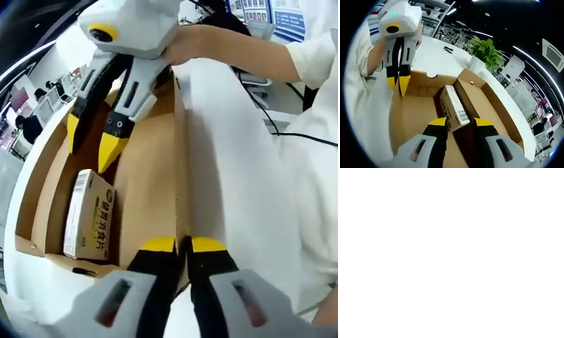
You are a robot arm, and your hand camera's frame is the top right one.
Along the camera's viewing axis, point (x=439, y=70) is 37.6 cm out.
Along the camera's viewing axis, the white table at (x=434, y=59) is 45.1 cm out.
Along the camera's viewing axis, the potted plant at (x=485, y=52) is 52.5 cm out.
